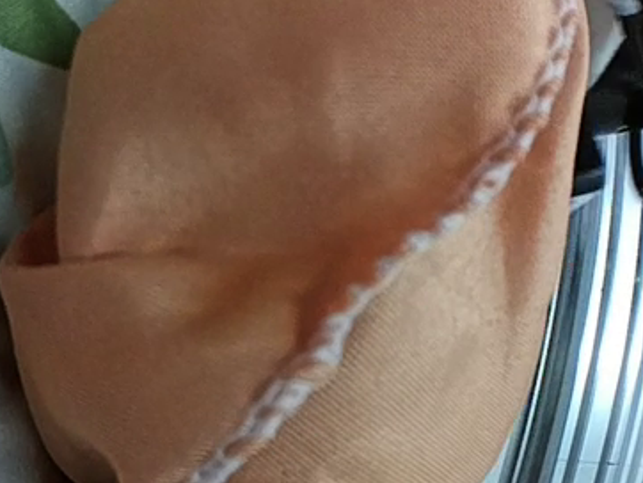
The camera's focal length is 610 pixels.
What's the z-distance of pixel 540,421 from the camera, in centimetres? Roughly 32.7 centimetres
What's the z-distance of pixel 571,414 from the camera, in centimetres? Roughly 32.7 centimetres
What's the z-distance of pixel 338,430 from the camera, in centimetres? Roughly 5.9 centimetres
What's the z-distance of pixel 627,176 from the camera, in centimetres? Roughly 35.4 centimetres
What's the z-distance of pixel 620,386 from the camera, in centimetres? Roughly 34.1 centimetres
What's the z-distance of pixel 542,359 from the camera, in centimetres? Roughly 33.2 centimetres
